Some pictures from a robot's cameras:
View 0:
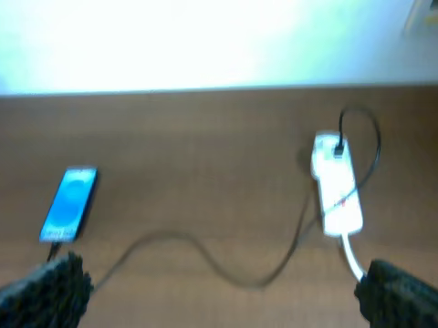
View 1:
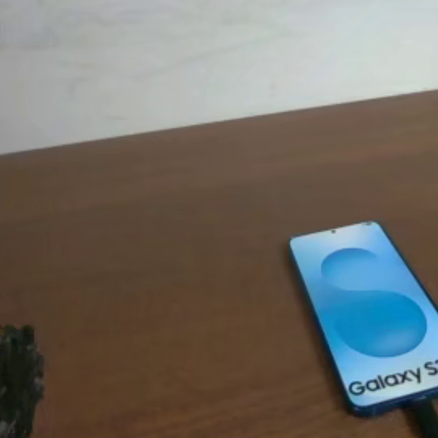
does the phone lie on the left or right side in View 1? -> Right
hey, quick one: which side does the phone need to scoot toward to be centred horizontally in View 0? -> Right
